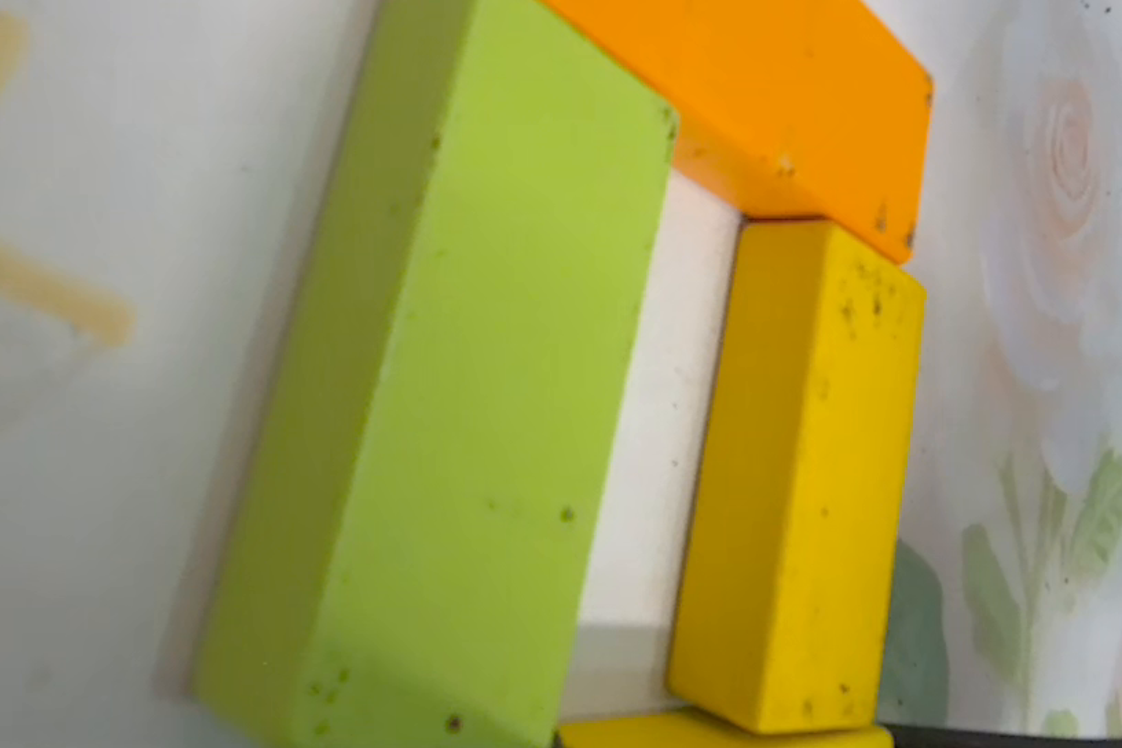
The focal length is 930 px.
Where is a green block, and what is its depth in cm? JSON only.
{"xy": [389, 635], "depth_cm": 7.3}
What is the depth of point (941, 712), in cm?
17.6
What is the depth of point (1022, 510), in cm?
20.5
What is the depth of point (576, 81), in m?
0.085
